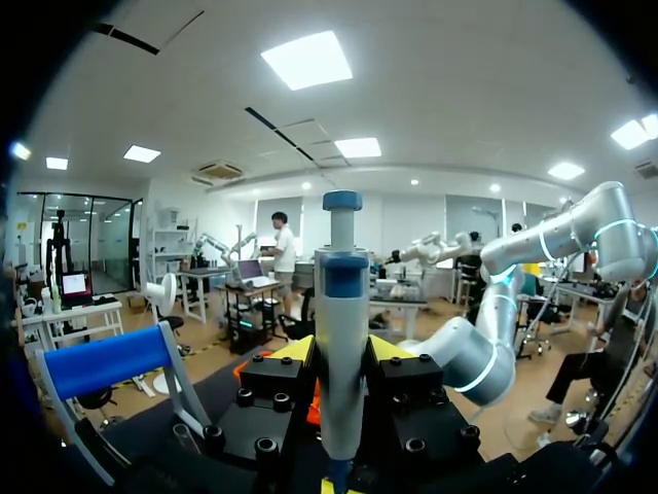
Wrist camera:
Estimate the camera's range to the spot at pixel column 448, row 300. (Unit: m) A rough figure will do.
Roughly 4.4 m from the viewpoint.
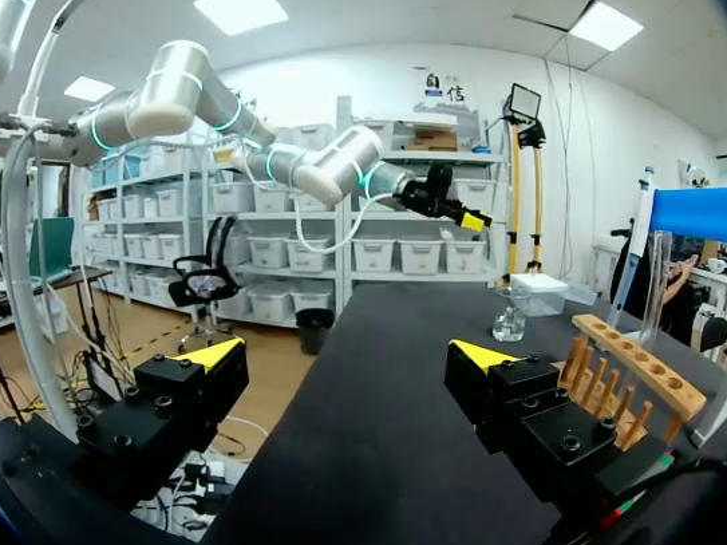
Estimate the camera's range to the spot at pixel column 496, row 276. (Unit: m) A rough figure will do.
Roughly 1.9 m from the viewpoint.
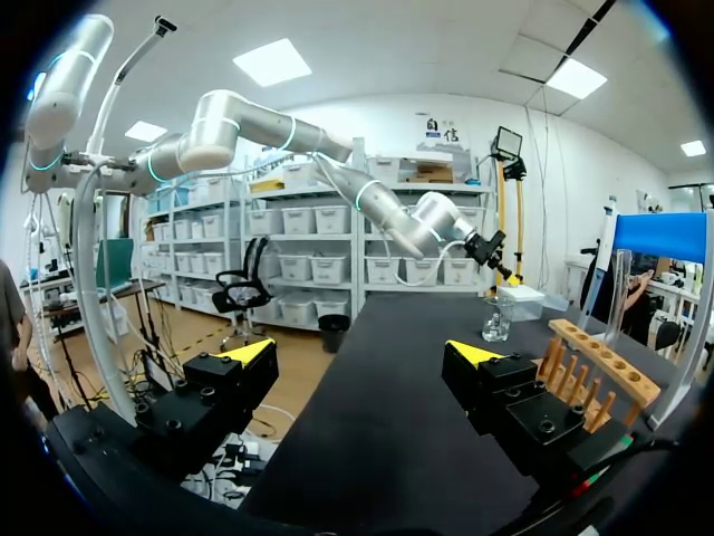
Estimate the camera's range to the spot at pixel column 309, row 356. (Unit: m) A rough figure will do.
Roughly 1.8 m from the viewpoint.
